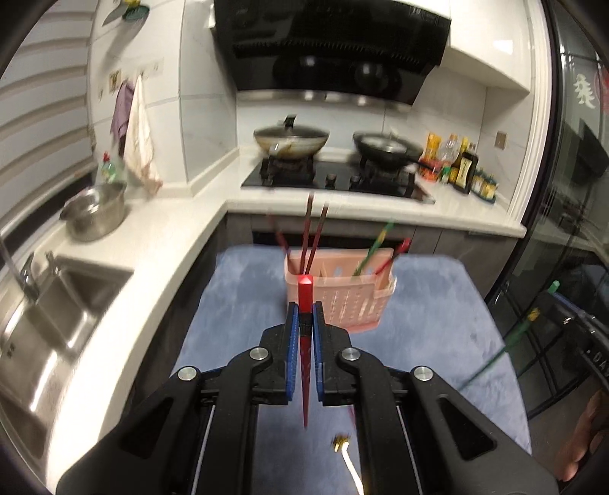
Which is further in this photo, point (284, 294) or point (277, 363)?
point (284, 294)

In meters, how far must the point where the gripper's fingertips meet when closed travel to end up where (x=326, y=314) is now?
0.275

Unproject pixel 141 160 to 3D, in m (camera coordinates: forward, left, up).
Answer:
(0.584, 0.529, 0.281)

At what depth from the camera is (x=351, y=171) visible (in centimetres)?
105.7

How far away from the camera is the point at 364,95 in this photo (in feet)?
3.100

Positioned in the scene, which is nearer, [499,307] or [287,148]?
[287,148]

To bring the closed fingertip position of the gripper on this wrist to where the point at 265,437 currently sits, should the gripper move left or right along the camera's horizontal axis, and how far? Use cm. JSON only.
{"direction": "left", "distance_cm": 6.0}

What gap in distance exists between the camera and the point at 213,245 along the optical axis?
27.31 inches

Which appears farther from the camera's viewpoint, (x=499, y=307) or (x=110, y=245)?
(x=499, y=307)

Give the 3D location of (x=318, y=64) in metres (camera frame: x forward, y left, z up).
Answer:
(0.815, -0.061, 0.815)

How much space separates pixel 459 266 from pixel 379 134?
0.724 m

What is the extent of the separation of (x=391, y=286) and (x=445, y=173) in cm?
100.7

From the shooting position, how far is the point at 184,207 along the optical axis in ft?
2.275

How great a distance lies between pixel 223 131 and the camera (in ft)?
3.194

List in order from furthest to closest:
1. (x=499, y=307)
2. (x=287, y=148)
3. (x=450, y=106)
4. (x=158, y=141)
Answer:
(x=499, y=307) → (x=450, y=106) → (x=287, y=148) → (x=158, y=141)

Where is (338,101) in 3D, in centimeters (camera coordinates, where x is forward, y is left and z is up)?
(104.2, -17.1, 75.8)

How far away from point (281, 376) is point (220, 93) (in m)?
1.125

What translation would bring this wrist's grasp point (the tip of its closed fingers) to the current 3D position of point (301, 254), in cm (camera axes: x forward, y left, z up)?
(25.5, 0.6, 2.3)

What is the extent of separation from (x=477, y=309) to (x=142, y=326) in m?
0.744

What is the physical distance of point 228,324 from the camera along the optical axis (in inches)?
16.94

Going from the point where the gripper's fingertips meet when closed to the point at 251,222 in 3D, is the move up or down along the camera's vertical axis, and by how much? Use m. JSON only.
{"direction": "up", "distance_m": 0.122}

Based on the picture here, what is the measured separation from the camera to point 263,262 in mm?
585

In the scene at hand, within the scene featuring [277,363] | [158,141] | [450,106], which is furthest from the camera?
[450,106]

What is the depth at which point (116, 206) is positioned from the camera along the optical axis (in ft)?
1.796

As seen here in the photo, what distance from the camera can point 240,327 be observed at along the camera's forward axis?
427mm

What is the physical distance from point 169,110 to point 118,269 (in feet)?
1.689

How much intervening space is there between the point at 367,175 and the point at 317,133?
28.4 centimetres
